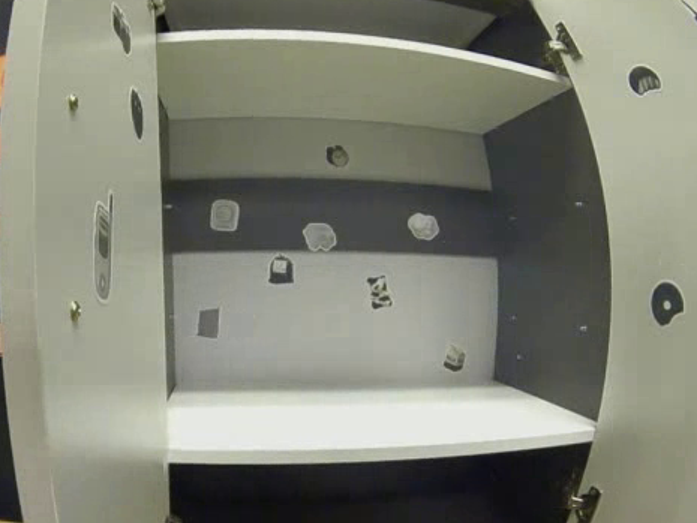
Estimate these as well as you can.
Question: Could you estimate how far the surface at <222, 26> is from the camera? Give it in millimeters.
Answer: 718 millimeters

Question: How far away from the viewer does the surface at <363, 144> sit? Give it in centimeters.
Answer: 74.3 centimeters

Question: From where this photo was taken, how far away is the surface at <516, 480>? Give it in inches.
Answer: 24.6 inches

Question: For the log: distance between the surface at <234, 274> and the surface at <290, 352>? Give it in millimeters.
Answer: 150 millimeters

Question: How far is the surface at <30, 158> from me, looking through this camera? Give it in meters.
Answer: 0.132 meters

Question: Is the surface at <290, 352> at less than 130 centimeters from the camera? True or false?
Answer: true

